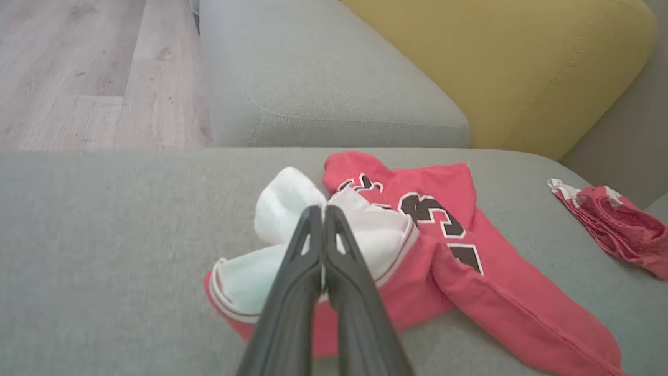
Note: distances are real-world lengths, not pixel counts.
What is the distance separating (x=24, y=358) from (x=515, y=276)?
0.364m

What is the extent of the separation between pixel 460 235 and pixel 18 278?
341 mm

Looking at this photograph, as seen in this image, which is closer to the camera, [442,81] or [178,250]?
[178,250]

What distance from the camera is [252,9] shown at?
0.817 metres

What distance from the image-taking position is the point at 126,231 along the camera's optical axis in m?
0.238

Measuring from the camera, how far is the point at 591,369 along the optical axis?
241 millimetres

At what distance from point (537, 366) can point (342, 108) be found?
1.526ft

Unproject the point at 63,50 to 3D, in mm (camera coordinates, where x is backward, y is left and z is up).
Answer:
(-1068, 1020, 523)

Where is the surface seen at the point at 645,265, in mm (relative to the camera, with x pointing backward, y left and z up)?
(-390, -405, -101)

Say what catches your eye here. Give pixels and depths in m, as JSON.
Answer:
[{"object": "yellow backrest", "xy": [482, 35], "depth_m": 0.762}, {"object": "garment", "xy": [482, 289], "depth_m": 0.240}]

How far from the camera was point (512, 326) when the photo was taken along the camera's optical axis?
0.795ft

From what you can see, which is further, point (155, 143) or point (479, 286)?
point (155, 143)

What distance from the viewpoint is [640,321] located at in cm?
33.3

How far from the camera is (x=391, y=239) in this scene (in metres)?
0.163

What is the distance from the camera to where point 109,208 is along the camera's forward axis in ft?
0.823

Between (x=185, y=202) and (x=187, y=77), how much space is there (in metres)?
1.075

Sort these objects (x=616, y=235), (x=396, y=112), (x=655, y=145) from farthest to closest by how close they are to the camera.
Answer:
(x=655, y=145) → (x=396, y=112) → (x=616, y=235)

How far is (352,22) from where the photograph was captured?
0.991 m
